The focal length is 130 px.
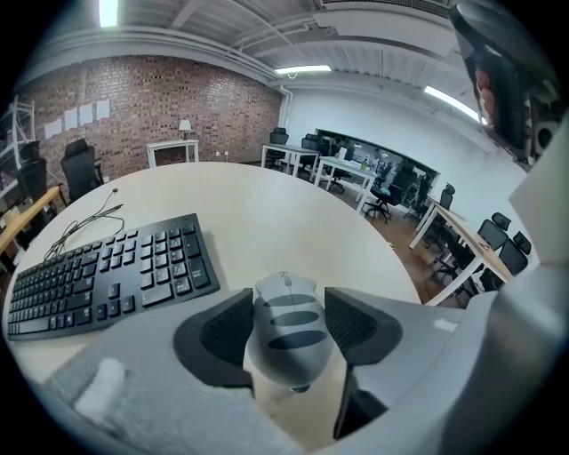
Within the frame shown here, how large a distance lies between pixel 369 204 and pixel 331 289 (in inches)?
113.98

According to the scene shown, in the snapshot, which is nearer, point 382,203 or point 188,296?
point 188,296

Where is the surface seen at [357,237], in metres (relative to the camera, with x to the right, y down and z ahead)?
(0.145, 0.029, 0.253)

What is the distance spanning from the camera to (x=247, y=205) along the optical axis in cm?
28.6

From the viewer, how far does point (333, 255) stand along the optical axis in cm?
20.2

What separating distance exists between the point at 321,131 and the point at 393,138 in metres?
1.936

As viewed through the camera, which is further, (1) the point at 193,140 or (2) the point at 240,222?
(1) the point at 193,140

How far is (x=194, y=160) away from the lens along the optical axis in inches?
92.16

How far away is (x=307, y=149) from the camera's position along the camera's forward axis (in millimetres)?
2727

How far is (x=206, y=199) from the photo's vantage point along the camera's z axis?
280 mm

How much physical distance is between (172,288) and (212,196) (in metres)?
0.245

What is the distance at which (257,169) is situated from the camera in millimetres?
574

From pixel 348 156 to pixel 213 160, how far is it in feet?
11.402

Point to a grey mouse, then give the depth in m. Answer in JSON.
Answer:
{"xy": [287, 324], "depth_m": 0.066}

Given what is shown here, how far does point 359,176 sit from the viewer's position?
3325 mm

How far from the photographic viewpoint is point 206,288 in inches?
4.29

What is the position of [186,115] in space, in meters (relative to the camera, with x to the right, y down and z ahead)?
(-1.872, -2.032, 1.723)
